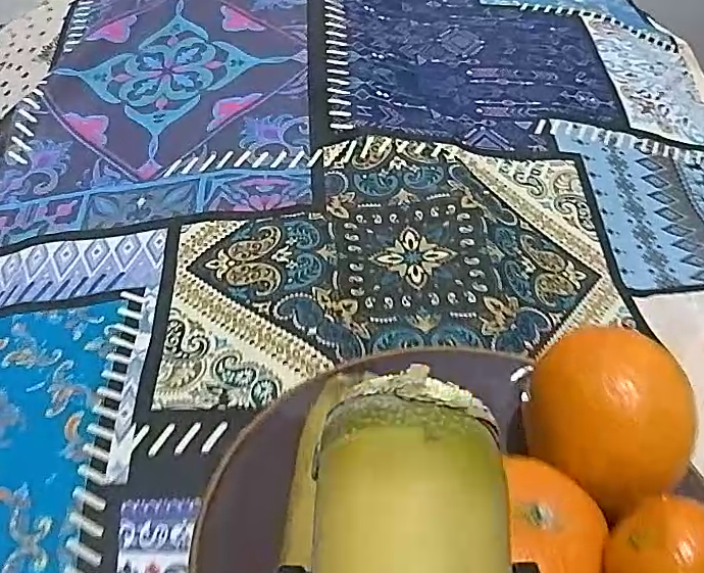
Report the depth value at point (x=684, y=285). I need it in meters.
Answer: It's about 0.322 m away.
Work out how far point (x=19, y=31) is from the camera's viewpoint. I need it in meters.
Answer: It's roughly 0.468 m from the lens.
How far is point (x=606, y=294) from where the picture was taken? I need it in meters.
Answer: The camera is 0.315 m from point (x=606, y=294).
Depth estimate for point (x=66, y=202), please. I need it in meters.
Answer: It's about 0.330 m away.
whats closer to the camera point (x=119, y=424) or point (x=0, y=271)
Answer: Point (x=119, y=424) is closer.
